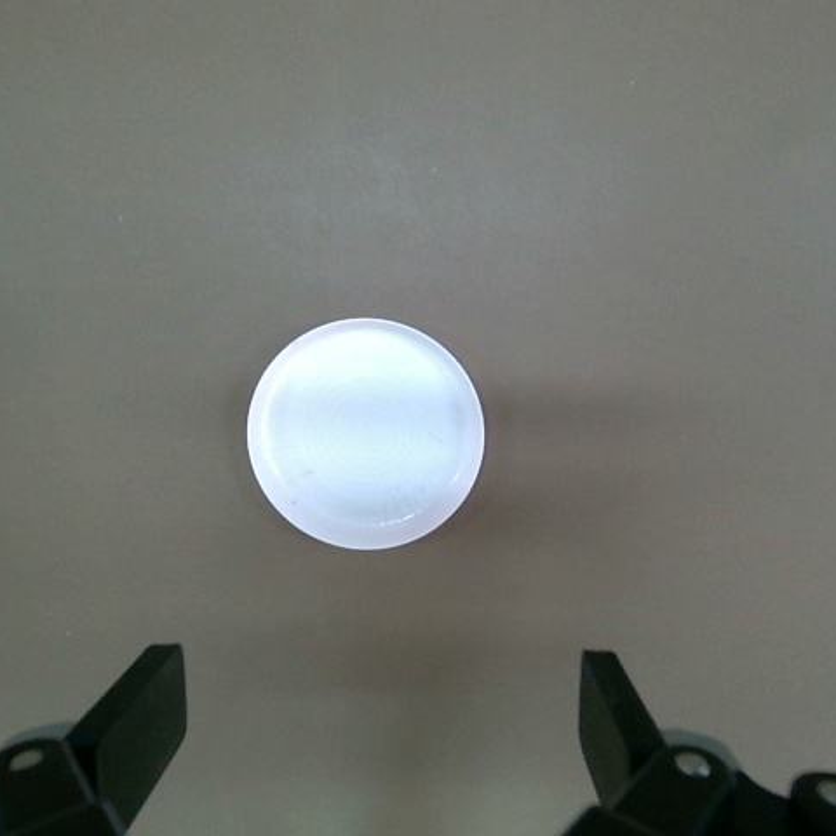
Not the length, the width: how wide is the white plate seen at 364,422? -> About 18.5 centimetres
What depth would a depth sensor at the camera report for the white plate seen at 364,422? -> About 54.5 centimetres
